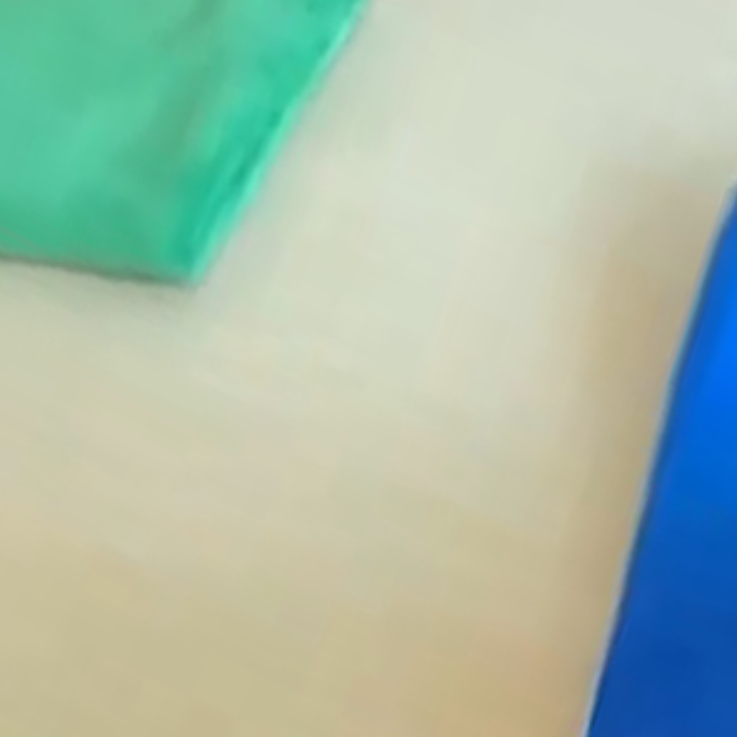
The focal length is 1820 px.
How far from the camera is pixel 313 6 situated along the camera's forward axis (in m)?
0.654

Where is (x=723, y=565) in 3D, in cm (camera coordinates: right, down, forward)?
(8.9, 5.0, 45.4)

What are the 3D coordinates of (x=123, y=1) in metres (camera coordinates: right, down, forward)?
(-0.086, -0.129, 0.657)

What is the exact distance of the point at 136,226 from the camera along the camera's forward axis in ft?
1.933

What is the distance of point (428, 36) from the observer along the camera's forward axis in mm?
649

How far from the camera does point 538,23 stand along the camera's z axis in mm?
643

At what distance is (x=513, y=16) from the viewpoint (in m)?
0.647

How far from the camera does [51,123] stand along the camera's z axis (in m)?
0.624

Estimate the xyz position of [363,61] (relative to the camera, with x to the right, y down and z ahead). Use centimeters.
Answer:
(-0.1, -10.7, 64.6)

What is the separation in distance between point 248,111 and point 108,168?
1.97 inches

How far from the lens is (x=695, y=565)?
0.456 m

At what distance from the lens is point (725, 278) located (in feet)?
1.675

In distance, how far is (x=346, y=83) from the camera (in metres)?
0.638
